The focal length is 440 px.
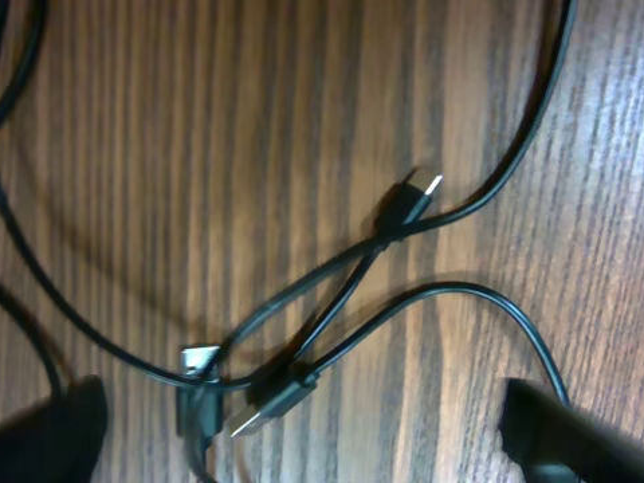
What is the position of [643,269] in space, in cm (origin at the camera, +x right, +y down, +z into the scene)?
(9.4, 0.8, 12.9)

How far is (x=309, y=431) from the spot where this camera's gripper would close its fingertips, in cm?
5.7

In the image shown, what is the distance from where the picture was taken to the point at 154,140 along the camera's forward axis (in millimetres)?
138

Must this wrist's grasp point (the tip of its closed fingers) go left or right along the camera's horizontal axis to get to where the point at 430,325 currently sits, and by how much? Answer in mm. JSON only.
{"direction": "right", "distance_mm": 36}

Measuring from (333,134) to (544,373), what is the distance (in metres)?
0.098

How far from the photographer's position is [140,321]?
0.478 feet

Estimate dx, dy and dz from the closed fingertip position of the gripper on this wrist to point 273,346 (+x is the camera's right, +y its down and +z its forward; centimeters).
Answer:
(-1.3, 0.0, 4.7)

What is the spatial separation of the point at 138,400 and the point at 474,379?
4.44 inches

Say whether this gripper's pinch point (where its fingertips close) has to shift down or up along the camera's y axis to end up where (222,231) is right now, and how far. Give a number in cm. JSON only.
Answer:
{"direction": "up", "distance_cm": 3.8}

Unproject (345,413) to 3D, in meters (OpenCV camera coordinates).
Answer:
(0.008, 0.056, 0.142)

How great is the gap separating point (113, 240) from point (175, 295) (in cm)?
2.8

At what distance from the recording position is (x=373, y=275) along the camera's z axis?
0.136 m

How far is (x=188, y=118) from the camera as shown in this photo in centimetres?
13.7

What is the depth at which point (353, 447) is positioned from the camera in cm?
14.3

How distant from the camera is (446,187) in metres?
0.131

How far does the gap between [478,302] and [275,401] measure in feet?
0.233

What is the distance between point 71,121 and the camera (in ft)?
0.460

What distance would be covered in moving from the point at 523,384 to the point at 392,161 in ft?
0.233

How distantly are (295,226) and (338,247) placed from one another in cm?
1.5

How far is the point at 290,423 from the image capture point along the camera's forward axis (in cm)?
14.5

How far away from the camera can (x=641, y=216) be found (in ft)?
0.417

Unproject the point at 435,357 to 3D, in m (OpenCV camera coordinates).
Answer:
(0.036, 0.036, 0.137)
